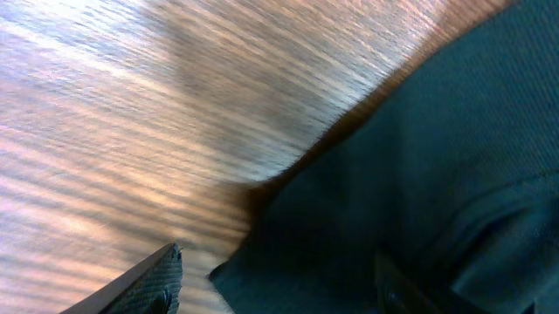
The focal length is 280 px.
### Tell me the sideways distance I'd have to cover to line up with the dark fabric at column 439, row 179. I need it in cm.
6.0 cm to the right

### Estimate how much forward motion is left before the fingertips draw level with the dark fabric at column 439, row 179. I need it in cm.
approx. 2.0 cm

